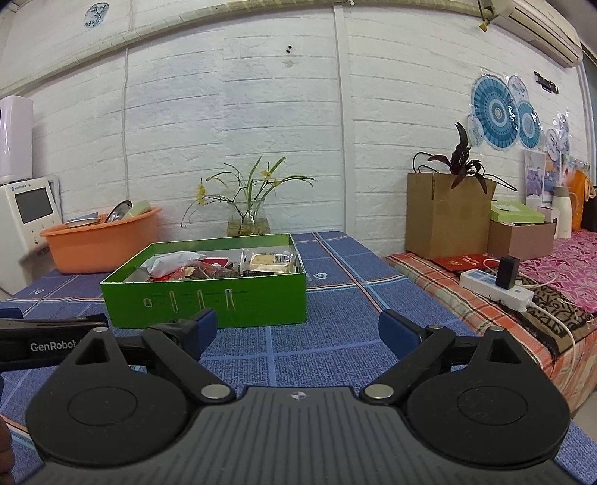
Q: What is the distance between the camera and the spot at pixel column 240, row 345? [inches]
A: ~11.8 inches
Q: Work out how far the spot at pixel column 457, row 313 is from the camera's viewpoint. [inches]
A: ~19.3 inches
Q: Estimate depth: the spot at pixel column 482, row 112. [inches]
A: ~31.8 inches
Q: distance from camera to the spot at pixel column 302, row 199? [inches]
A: ~31.8 inches
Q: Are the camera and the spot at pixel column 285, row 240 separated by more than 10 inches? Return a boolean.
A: true
